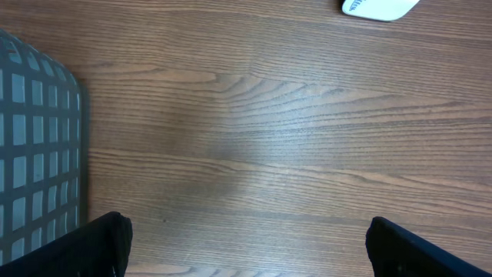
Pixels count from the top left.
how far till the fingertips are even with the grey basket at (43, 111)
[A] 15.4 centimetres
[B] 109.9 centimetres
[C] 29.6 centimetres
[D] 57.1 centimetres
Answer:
[A] 15.4 centimetres
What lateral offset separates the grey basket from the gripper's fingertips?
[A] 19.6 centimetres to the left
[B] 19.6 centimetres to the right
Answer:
[A] 19.6 centimetres to the left
